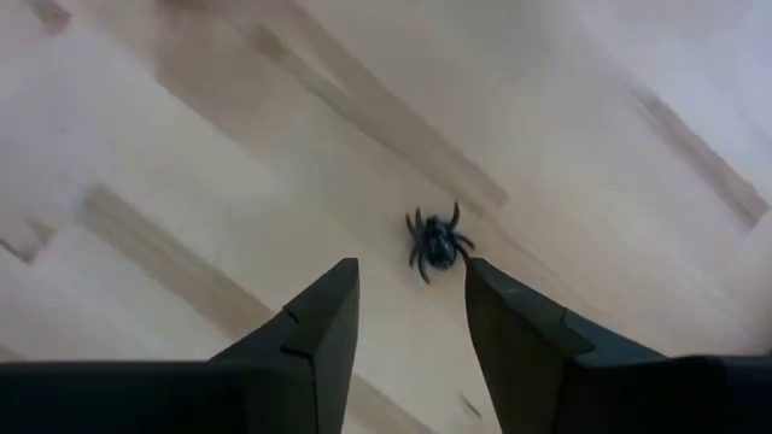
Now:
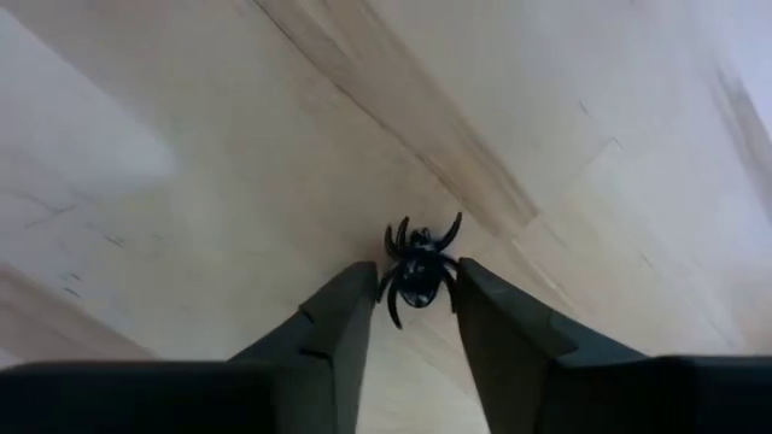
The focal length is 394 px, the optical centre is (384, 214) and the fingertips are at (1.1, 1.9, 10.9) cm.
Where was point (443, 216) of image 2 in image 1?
[442, 205]
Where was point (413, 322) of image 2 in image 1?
[439, 280]
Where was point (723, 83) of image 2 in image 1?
[637, 96]
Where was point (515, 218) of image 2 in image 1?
[491, 203]
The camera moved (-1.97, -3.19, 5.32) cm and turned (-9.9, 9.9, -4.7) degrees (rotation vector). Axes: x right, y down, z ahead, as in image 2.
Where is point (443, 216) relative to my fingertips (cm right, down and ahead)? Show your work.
In image 1: (442, 205)
Lens distortion: small
With the camera's turn undone = (442, 205) rotated by (9.9, -9.9, 4.7) degrees = (377, 138)
Disparity in y = 138 − 216 = -78 px
Pixels from centre = 138 − 214 = -76 px
Depth = (focal length × move down − pixels from centre × move ahead) ÷ disparity = (394 × (-3.19) − (-76) × 5.32) ÷ (-78) = (-1256.86 − (-404.32)) ÷ (-78) = -852.54 ÷ (-78) = 10.9 cm
Right of the camera = (x − centre x) × depth ÷ focal length = (443 − 384) × 10.9 ÷ 394 = 1.6 cm
Down from the camera = (y − centre y) × depth ÷ focal length = (216 − 214) × 10.9 ÷ 394 = 0.1 cm
From the fingertips = (right, down, depth) − fingertips = (1.6, 0.1, 10.9) − (1.1, 1.9, 10.9) = (0.5, -1.8, 0.0) cm
Between the fingers? maybe
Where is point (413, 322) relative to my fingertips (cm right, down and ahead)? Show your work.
In image 1: (439, 280)
Lens distortion: small
With the camera's turn undone = (439, 280) rotated by (9.9, -9.9, 4.7) degrees = (367, 212)
Disparity in y = 212 − 322 = -110 px
Pixels from centre = 212 − 214 = -2 px
Depth = (focal length × move down − pixels from centre × move ahead) ÷ disparity = (394 × (-3.19) − (-2) × 5.32) ÷ (-110) = (-1256.86 − (-10.64)) ÷ (-110) = -1246.22 ÷ (-110) = 11.3 cm
Right of the camera = (x − centre x) × depth ÷ focal length = (413 − 384) × 11.3 ÷ 394 = 0.8 cm
Down from the camera = (y − centre y) × depth ÷ focal length = (322 − 214) × 11.3 ÷ 394 = 3.1 cm
From the fingertips = (right, down, depth) − fingertips = (0.8, 3.1, 11.3) − (1.1, 1.9, 10.9) = (-0.3, 1.2, 0.4) cm
Between the fingers? maybe
